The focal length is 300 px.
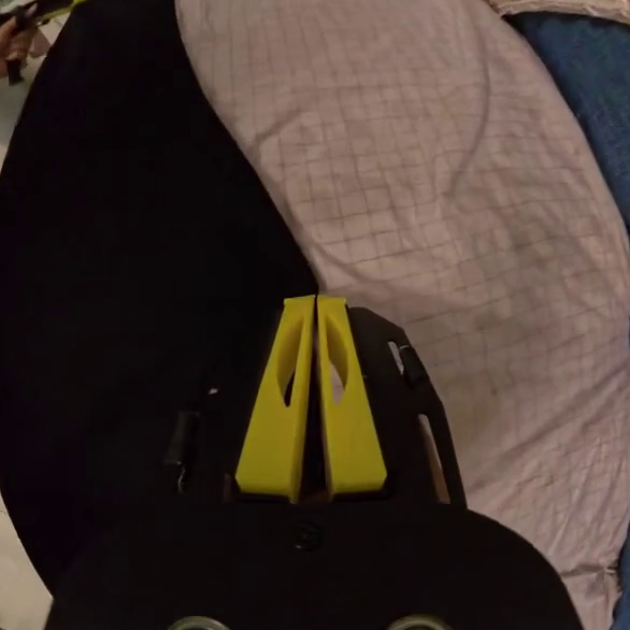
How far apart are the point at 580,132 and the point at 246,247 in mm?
549

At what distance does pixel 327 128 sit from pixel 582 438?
558 millimetres

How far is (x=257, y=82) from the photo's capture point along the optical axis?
14.26 inches

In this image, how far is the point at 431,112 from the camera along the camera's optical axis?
1.131ft

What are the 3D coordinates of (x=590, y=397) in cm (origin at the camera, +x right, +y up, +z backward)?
(38.9, -12.0, -31.1)

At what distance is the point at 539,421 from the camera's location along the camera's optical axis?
313mm

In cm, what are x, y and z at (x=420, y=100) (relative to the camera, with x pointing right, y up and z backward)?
(14.6, 30.1, -34.7)

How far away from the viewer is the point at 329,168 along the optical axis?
0.340m

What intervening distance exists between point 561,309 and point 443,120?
30.2cm

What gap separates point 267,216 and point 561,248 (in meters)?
0.390

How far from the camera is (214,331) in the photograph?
29.7 centimetres

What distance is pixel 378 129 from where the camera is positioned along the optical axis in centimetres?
34.7

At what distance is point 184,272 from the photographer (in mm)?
309

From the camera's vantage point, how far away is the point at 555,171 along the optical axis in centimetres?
33.0

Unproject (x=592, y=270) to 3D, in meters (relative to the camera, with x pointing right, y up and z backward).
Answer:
(0.399, 0.063, -0.320)

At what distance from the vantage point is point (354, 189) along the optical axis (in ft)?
1.103

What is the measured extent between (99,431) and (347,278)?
0.353 meters

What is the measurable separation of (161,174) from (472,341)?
42.1cm
